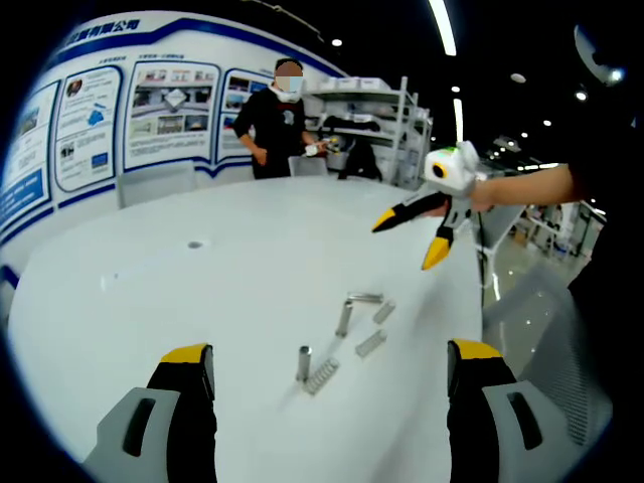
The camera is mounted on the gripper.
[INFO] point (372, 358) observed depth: 0.244 m
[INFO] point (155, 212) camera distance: 0.581 m
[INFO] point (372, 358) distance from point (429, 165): 0.287 m
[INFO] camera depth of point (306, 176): 1.516 m
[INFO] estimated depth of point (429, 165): 0.281 m
